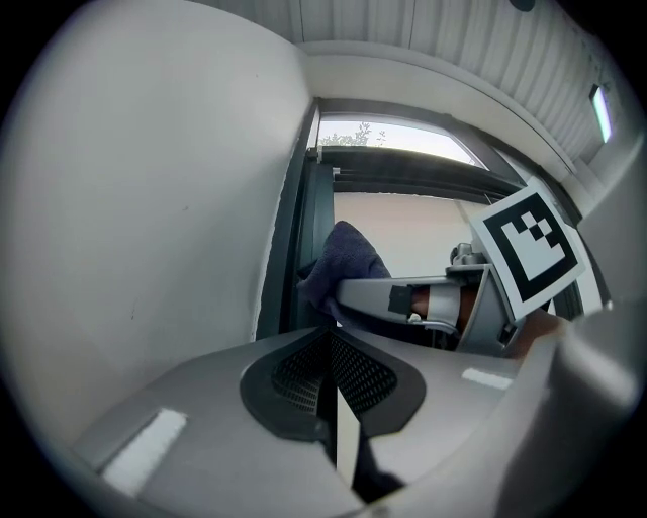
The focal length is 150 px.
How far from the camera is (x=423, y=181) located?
319mm

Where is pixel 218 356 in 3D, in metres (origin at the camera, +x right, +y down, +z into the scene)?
(-0.054, 0.052, 0.060)

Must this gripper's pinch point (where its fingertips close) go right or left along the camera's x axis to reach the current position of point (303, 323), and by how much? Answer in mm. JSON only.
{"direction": "left", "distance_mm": 34}

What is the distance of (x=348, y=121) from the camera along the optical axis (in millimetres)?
827

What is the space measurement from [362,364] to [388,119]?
1291 millimetres

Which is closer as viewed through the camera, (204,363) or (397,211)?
(204,363)

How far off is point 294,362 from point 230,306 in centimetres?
9.6

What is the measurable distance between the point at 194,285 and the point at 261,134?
0.216 meters

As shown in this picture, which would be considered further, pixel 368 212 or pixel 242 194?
pixel 368 212

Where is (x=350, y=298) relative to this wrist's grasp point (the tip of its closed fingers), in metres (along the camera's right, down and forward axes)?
(0.014, -0.014, 0.021)

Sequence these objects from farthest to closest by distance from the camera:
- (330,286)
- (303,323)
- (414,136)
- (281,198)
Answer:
(414,136)
(281,198)
(303,323)
(330,286)

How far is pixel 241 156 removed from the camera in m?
0.140

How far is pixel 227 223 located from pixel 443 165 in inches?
18.78

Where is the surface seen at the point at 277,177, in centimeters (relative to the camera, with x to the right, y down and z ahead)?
(-8.6, -14.1, 25.5)

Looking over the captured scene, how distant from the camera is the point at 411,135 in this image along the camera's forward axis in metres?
0.840

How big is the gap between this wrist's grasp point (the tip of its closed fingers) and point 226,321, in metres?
0.100

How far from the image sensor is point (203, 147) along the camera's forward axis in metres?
0.084

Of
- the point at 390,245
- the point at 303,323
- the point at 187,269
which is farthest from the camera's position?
the point at 390,245

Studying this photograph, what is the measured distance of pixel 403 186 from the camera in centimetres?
33.8

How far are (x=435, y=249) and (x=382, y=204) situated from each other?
0.170 m

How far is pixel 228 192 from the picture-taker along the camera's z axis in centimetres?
12.9

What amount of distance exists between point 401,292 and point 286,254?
15.4cm

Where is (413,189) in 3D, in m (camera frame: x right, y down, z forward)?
(0.231, -0.169, 0.347)

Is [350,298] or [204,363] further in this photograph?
[350,298]

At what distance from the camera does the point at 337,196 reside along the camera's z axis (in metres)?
0.386

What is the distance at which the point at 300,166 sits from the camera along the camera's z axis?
0.306 metres

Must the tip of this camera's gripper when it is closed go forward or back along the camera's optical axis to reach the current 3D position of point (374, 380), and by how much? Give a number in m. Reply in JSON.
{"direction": "back", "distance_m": 0.046}
